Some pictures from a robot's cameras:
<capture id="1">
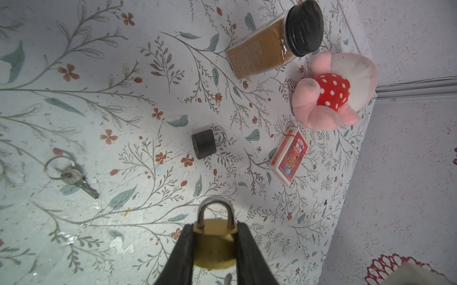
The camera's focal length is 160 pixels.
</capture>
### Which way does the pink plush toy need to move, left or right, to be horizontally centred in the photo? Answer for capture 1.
Left

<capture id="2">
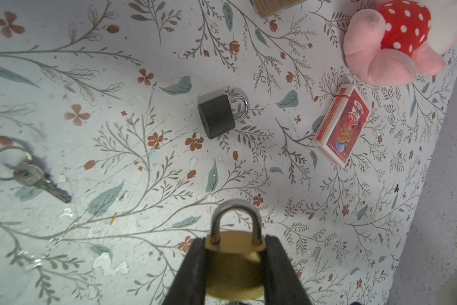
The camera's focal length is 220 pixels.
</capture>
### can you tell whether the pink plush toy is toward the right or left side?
Right

